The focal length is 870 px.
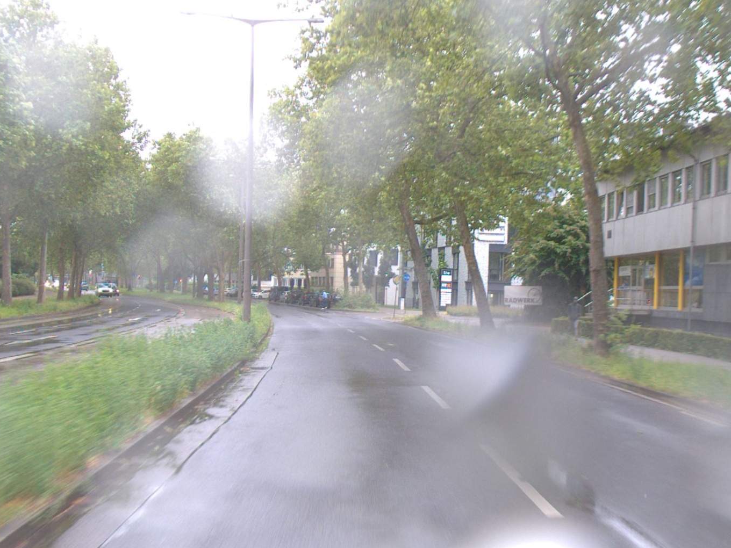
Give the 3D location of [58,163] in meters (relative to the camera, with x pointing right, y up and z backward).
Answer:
(-17.01, 5.85, -49.00)

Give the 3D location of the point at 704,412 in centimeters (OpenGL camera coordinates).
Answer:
(487, -190, -1227)

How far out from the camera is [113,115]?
1937 inches

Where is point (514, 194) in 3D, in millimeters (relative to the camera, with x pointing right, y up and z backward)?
(5101, 2587, -29598)

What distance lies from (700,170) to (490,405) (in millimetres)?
27836

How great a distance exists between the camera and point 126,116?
51299mm

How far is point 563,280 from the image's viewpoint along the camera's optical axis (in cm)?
5658

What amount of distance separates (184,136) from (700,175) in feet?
159

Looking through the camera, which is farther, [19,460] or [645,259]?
[645,259]

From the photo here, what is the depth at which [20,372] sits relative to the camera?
26.7 ft

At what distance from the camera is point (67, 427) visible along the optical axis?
21.7ft

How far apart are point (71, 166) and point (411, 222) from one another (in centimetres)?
1907

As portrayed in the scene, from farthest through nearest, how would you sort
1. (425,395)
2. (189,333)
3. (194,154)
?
(194,154) → (189,333) → (425,395)

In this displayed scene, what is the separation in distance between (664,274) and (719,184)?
839 centimetres

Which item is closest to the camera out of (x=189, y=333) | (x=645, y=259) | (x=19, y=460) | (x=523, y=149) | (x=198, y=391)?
(x=19, y=460)

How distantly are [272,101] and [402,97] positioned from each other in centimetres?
1995

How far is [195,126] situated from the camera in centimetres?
7840

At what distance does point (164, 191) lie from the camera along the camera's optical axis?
2922 inches

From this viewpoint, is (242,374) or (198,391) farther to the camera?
(242,374)

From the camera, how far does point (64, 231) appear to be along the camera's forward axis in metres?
68.3

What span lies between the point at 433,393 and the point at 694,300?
2644cm

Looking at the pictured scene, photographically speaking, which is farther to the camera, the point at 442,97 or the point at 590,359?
the point at 442,97

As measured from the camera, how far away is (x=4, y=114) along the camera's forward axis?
31.9 m
